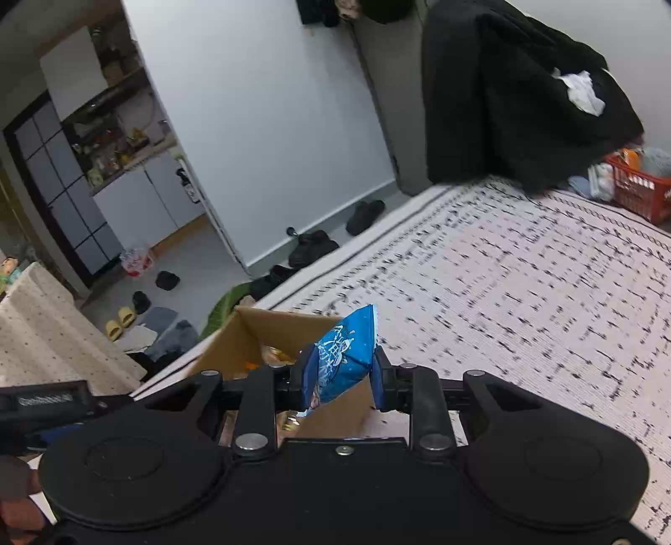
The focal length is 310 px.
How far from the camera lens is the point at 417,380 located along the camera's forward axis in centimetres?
8.7

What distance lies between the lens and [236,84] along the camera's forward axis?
103.6 cm

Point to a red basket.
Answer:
(638, 193)

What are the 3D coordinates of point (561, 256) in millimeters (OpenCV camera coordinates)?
(269, -26, 322)

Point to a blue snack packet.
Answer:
[346, 356]

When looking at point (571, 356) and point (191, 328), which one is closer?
point (571, 356)

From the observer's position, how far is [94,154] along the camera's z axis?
187.1 cm

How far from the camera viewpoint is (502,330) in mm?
291

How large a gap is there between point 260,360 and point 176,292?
1.500m

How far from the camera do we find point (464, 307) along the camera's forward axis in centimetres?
33.4

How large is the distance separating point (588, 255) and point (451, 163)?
0.959ft

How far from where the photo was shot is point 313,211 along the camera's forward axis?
1.459 meters

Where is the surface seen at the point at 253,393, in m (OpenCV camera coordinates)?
(-0.024, 0.031, 0.077)

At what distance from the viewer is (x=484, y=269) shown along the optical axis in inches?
14.26

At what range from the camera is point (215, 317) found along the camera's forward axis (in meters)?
1.268

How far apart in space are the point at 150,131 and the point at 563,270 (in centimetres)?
291.5

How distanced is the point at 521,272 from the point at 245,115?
3.916ft

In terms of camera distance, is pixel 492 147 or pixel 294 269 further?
pixel 294 269

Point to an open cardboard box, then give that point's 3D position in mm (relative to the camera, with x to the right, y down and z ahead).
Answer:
(252,340), at (-105, 72, 342)

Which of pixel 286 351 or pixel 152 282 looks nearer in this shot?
pixel 286 351
